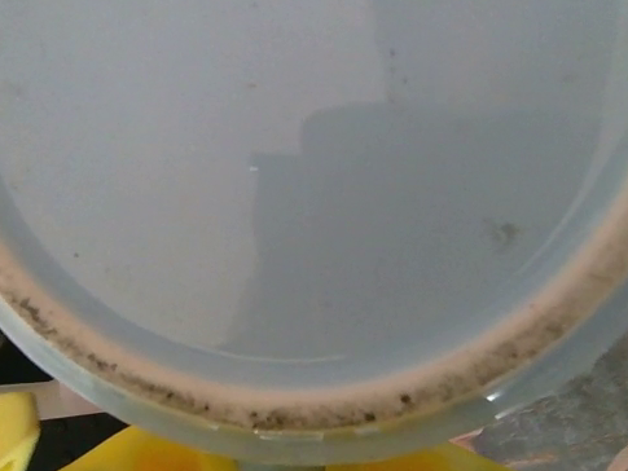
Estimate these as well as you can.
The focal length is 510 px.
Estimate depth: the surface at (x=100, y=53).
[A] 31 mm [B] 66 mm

[B] 66 mm

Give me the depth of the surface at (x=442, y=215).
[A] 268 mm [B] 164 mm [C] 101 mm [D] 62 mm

[D] 62 mm

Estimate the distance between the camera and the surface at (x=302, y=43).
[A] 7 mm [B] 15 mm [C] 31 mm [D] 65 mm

[D] 65 mm

